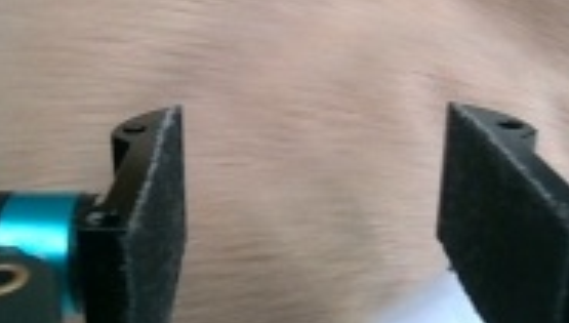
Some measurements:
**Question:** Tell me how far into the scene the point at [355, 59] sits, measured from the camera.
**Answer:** 203 millimeters.

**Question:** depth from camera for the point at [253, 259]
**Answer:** 176 millimeters.

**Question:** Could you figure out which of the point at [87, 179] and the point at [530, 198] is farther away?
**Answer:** The point at [87, 179].

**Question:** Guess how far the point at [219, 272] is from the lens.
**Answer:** 174 millimeters.

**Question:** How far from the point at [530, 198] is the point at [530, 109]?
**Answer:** 138 millimeters.

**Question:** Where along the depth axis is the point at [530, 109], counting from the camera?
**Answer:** 209 millimeters.

